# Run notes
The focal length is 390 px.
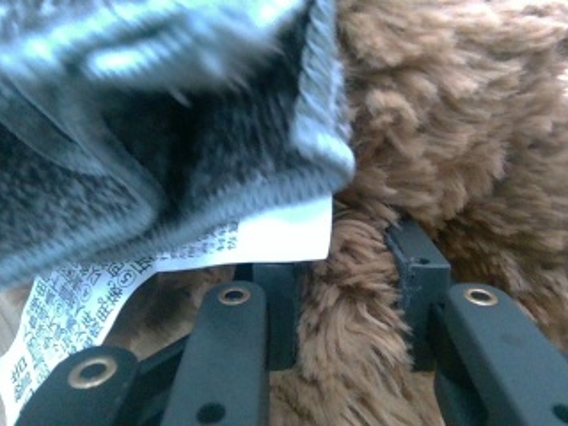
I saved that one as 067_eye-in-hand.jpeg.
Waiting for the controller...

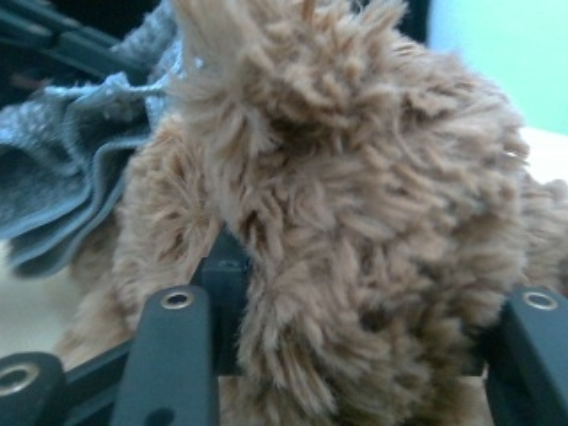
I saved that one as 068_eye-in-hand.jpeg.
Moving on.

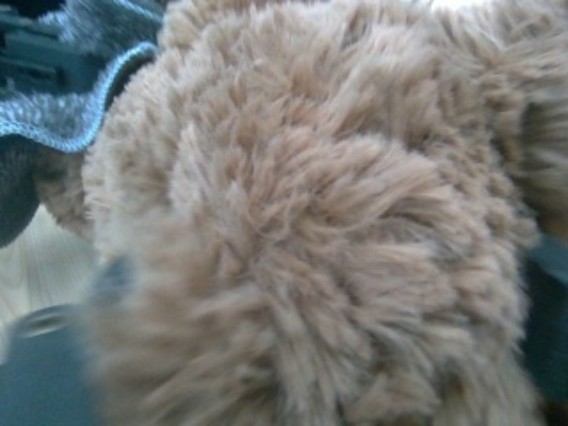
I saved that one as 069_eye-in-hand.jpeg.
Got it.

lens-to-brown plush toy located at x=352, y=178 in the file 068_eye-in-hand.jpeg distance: 0.068 m.
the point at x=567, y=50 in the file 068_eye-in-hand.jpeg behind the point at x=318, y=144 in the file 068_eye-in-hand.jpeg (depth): 1.316 m.
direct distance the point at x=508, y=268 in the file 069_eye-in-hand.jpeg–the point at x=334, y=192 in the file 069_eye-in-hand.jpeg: 0.036 m.
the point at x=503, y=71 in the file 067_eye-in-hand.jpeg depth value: 0.084 m.
